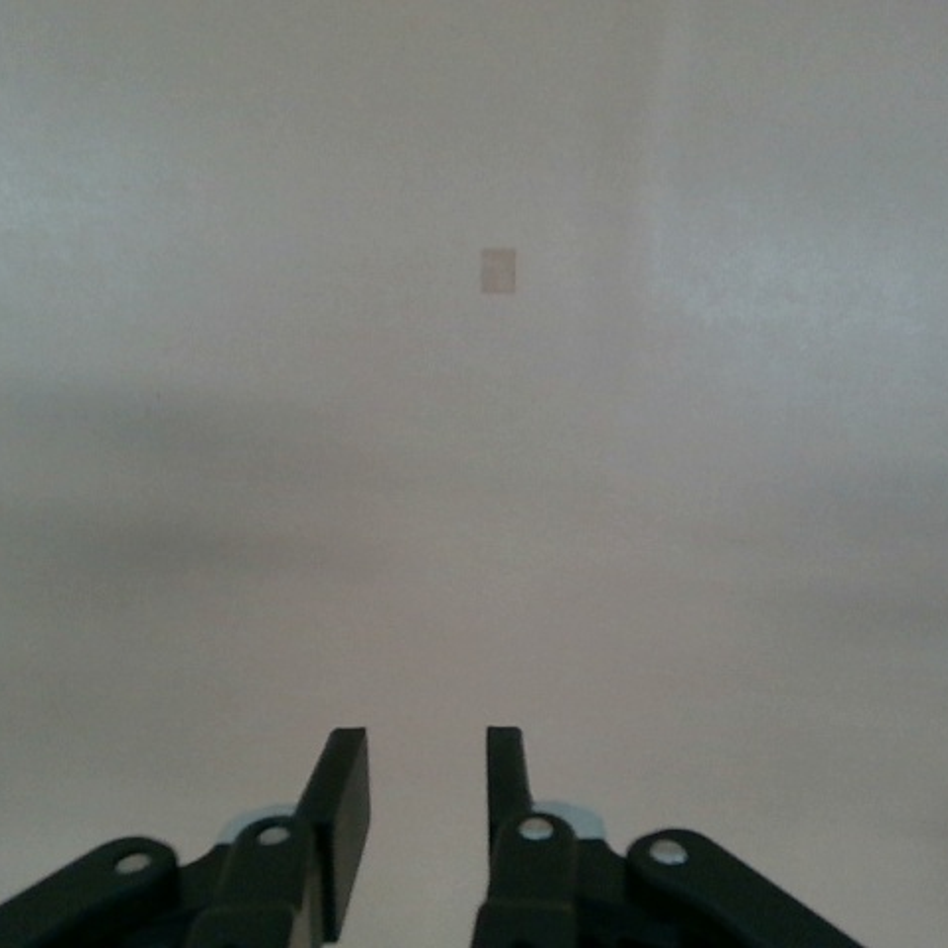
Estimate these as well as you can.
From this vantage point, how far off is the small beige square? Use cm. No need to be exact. 52 cm
